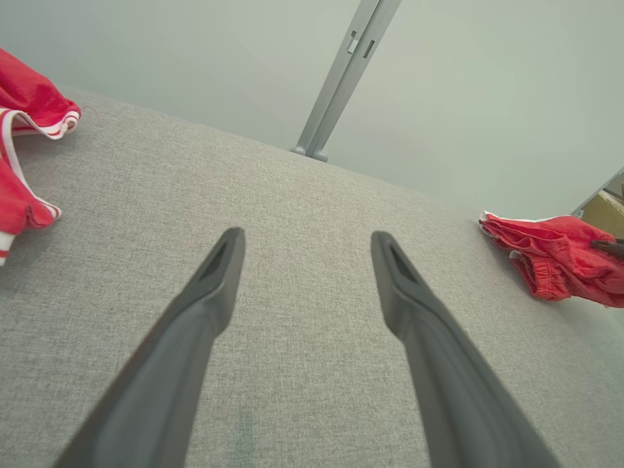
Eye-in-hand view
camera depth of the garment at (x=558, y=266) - 37.3 centimeters.
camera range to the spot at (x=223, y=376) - 16.7 centimeters.
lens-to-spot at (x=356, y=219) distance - 32.8 centimeters.
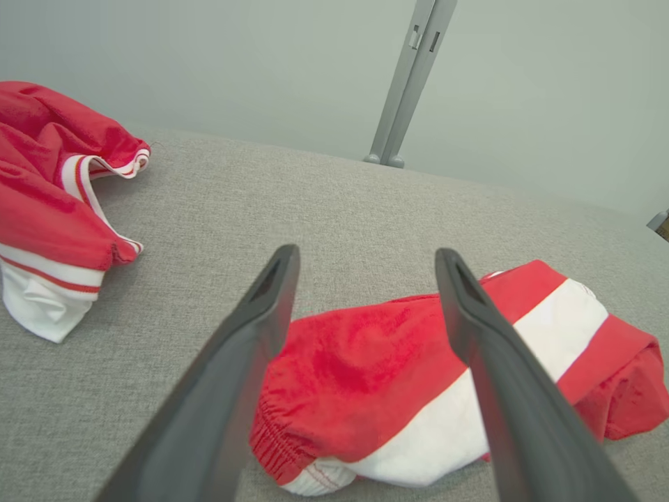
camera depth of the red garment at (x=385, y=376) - 15.8 centimeters.
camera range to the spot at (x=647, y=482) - 19.2 centimeters.
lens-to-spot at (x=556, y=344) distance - 18.0 centimeters.
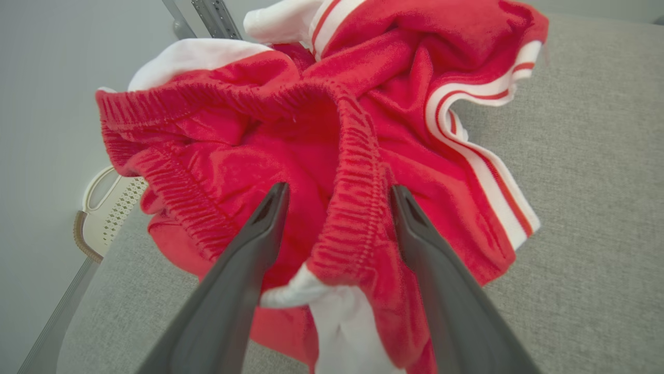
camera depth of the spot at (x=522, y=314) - 11.2 centimeters.
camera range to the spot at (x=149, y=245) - 17.3 centimeters.
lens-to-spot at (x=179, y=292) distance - 15.3 centimeters.
